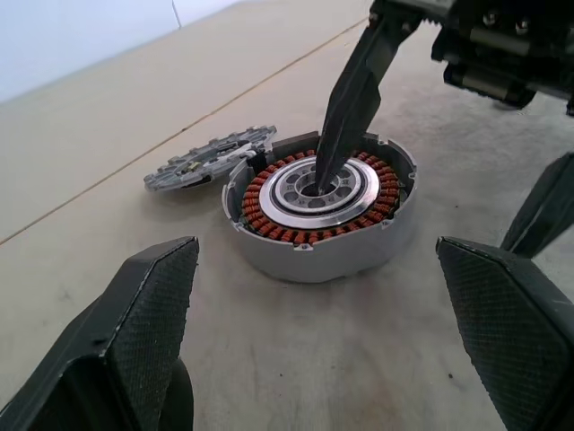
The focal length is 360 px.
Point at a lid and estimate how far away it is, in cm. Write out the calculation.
Location: (203, 160)
Edge pixels: (146, 188), (275, 134)
Size in pixels = √((275 - 146)² + (188 - 134)²) = 140 px
Real size ≈ 8.8 cm
Distance = focal length × real size / size in pixels = 360 × 8.8 / 140 = 22.6 cm
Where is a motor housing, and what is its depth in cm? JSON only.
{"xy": [320, 214], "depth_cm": 15.7}
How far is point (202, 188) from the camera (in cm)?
22.6
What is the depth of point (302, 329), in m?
0.139
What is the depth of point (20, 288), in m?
0.184
